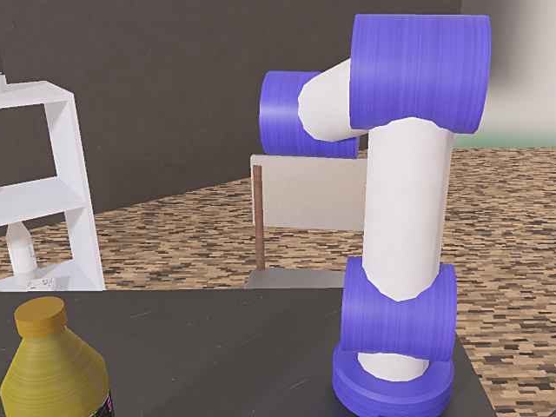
Between the bottle at column 54, row 367 and pixel column 451, row 319, how far is it? Report lengths in metres. Answer in JSON.
Answer:
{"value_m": 0.314}
Distance of the bottle at column 54, row 367 from camera < 0.63 metres? Answer in JSON.
Answer:
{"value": true}
Depth difference? pixel column 72, row 214 vs. pixel column 451, row 319. Report lengths in metres. Answer in JSON.
Answer:
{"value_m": 1.055}
Roughly how much farther back than pixel column 387, row 140 is pixel column 356, row 373? Report lengths in metres. Answer in JSON.
Answer:
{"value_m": 0.090}
I want to know how far pixel column 415, row 393 is from the camera. Report lengths in metres. Answer in JSON.
Answer:
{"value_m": 0.482}
Quick check: how far is pixel column 394, row 301 from pixel column 356, row 373? Report lengths in metres. Answer in JSON.
Answer:
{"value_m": 0.094}
What is the depth value of pixel column 383, row 101? Report lengths in metres. Answer in JSON.
Answer:
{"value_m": 0.397}
